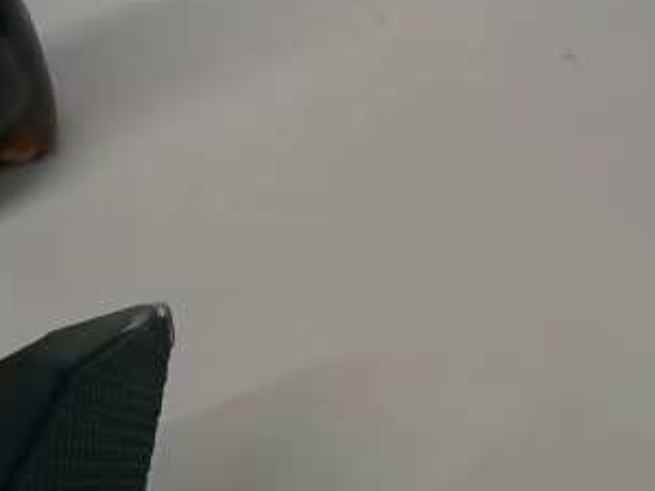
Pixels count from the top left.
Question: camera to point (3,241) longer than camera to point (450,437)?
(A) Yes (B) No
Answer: (A) Yes

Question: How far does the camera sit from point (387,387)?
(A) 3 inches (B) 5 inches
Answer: (B) 5 inches

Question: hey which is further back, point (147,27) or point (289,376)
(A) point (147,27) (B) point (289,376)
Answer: (A) point (147,27)

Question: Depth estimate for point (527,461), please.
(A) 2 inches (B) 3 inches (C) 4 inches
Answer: (C) 4 inches

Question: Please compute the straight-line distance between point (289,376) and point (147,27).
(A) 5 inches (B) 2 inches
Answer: (A) 5 inches

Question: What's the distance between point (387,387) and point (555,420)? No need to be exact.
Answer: 1 inch

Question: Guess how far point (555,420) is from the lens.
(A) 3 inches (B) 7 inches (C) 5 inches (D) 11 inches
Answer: (C) 5 inches

